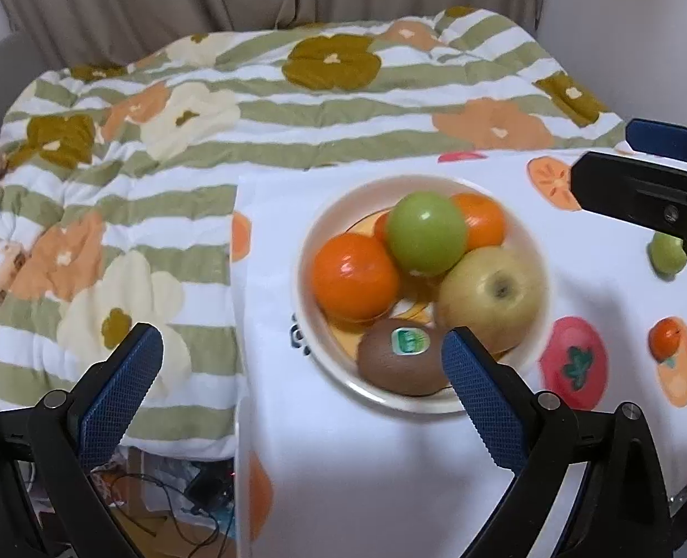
- range to the green sticker @ (410, 342): 0.20 m.
- the yellow apple @ (492, 294) camera range: 0.19 m.
- farther one between the green apple @ (426, 233) and the point at (479, 209): The point at (479, 209).
